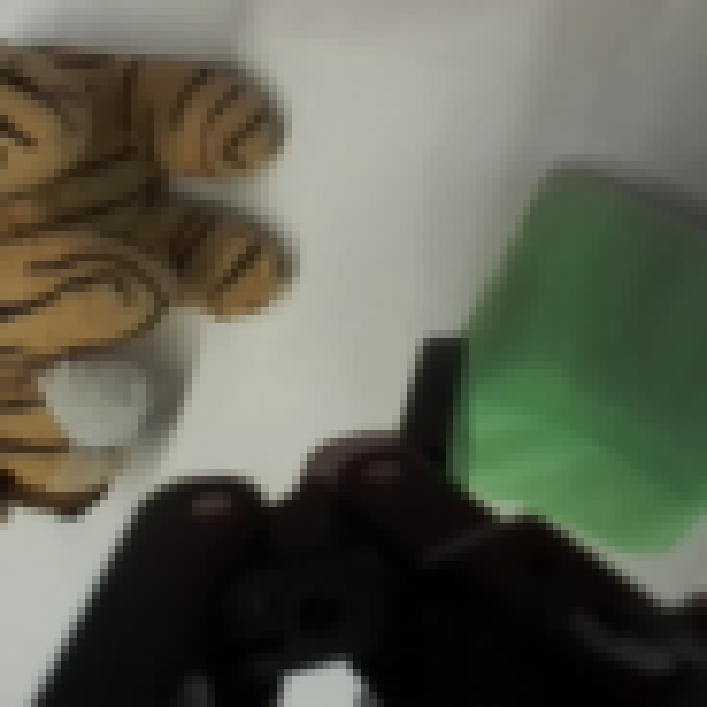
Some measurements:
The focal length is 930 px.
What's the z-distance of the small striped tiger toy located at column 57, row 265 from the camera?
(1) 4.9 in
(2) 1.4 in
(3) 9.4 in
(4) 2.6 in
Answer: (3)
Quick one: depth of the green triangle located at column 626, row 357?
(1) 5.5 in
(2) 8.6 in
Answer: (2)
Find the distance between the surface at column 111, row 365 and the camera.
(1) 7.0 in
(2) 16.3 in
(3) 10.6 in
Answer: (3)
Does the surface at column 411, row 272 or the surface at column 603, row 411 sit farther from the camera?
(1) the surface at column 411, row 272
(2) the surface at column 603, row 411
Answer: (1)
I want to know how far the green triangle located at column 626, row 357 is from the small striped tiger toy located at column 57, row 265.
(1) 1.2 in
(2) 5.4 in
(3) 2.5 in
(4) 11.5 in
Answer: (2)
